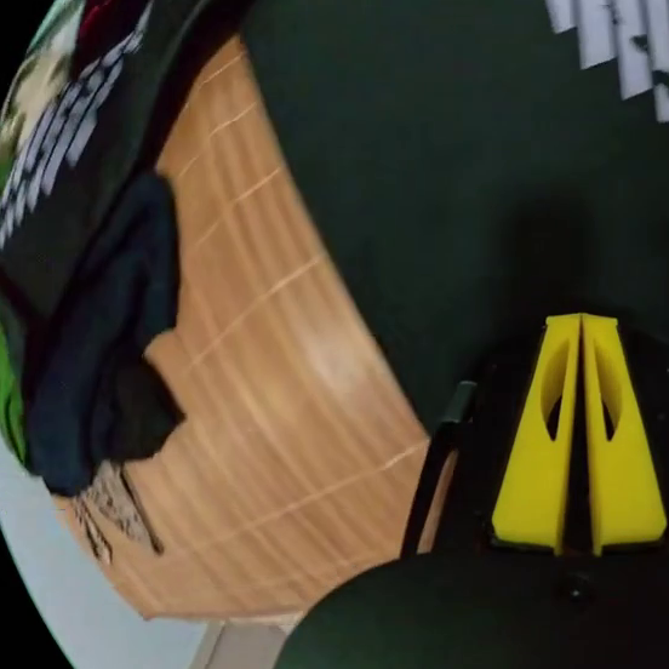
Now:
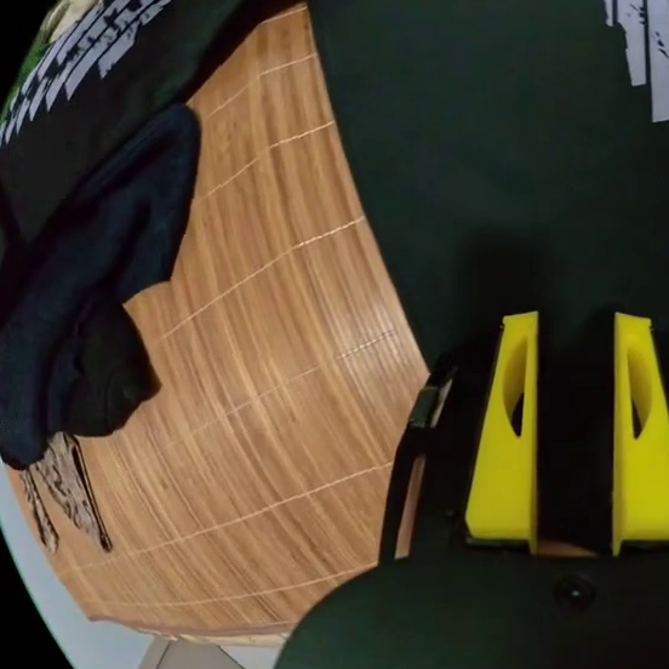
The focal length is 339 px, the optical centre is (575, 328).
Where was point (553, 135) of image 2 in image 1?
[472, 97]
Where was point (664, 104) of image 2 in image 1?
[597, 46]
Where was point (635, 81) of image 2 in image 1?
[560, 28]
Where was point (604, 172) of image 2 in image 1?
[530, 127]
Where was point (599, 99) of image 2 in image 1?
[521, 51]
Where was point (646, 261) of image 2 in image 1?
[587, 216]
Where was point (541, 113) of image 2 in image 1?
[458, 78]
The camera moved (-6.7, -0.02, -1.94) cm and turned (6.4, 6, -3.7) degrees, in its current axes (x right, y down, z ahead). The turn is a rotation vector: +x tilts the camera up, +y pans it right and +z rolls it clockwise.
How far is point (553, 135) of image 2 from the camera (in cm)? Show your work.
In image 1: (472, 97)
Lens distortion: too large to triangulate
Depth by eye ≈ 22.6 cm
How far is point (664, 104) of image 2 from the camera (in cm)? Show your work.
In image 1: (597, 46)
Lens distortion: too large to triangulate
Depth by eye ≈ 24.7 cm
